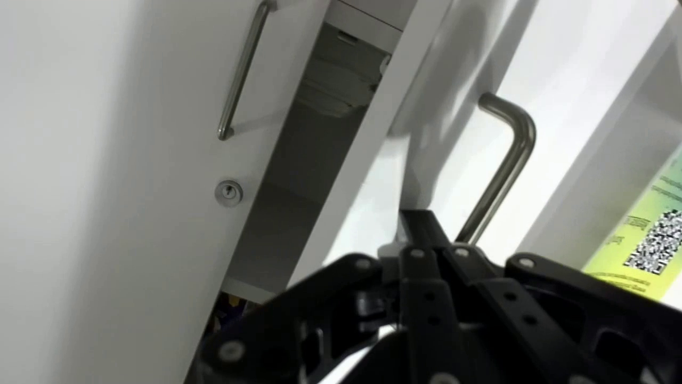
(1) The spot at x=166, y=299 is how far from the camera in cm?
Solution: 36.4
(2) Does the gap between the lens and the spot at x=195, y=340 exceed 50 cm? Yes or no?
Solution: no
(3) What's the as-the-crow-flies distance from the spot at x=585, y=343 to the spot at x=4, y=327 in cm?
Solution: 48.5
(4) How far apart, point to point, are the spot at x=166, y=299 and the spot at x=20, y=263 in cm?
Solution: 13.3
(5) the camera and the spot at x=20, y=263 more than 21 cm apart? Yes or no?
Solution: yes
